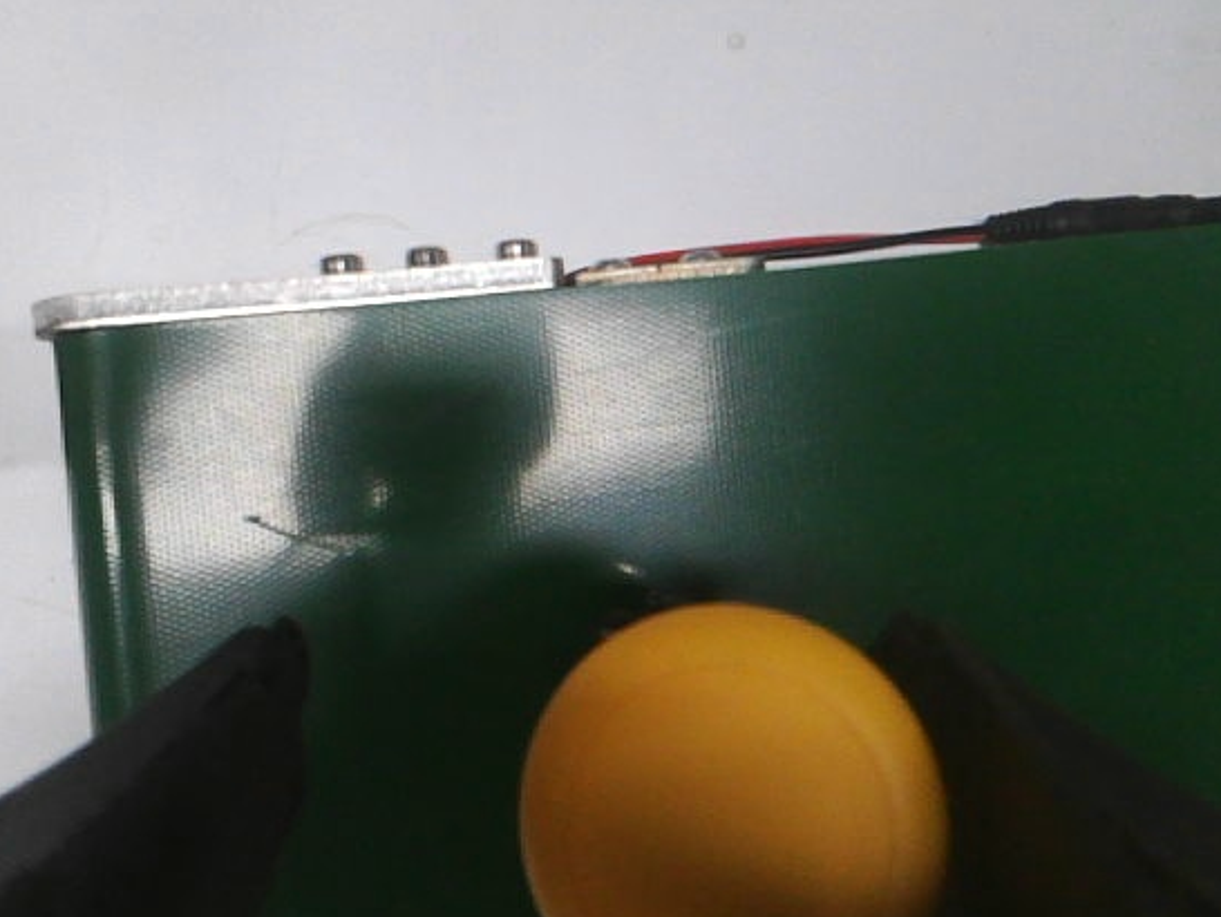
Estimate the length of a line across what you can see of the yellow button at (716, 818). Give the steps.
Physical size ~ 3.8 cm
Endpoints: (522, 818), (947, 818)
Size in pixels = 947 - 522 = 425 px
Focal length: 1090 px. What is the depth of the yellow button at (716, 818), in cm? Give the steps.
Distance = focal length * physical size / size in pixels = 1090 * 3.8 / 425 = 9.7 cm
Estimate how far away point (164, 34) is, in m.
0.236
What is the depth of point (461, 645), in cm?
17.1
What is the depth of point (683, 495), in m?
0.175
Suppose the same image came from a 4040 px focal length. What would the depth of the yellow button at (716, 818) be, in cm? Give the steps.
Distance = focal length * physical size / size in pixels = 4040 * 3.8 / 425 = 36.1 cm
